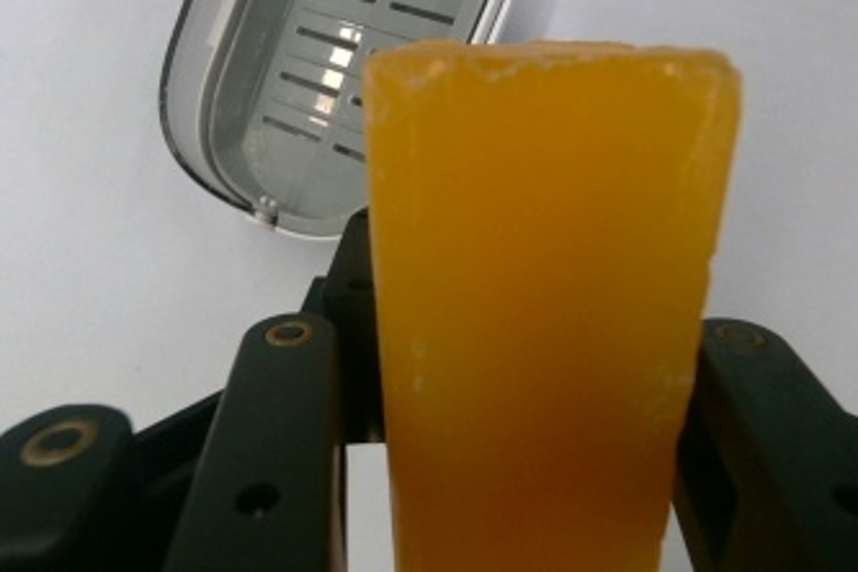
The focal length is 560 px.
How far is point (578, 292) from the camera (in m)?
0.067
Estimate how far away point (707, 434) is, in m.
0.072
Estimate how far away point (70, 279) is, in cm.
23.5
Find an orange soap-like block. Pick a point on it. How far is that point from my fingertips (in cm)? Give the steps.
Where the fingertips would meet: at (470, 238), depth ≈ 10.8 cm
Orange soap-like block: at (550, 145), depth ≈ 6.2 cm
Ahead = object depth - fingertip depth = 6.2 - 10.8 = -4.6 cm
Right of the fingertips ≈ 0.7 cm
Down from the fingertips ≈ -0.8 cm
Straight-line distance = √(ahead² + right² + down²) = √((-4.6)² + 0.7² + (-0.8)²) = 4.7 cm
